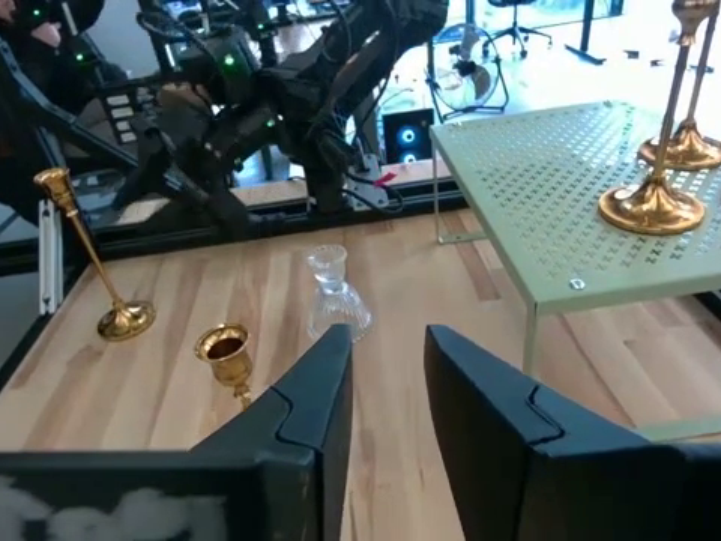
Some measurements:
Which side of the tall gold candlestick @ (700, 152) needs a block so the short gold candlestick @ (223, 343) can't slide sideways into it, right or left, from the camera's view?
left
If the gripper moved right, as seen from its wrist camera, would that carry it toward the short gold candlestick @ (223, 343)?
no
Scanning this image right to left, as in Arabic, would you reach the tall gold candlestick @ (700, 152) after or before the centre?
before
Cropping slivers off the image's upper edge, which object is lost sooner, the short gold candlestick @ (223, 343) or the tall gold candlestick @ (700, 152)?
the tall gold candlestick
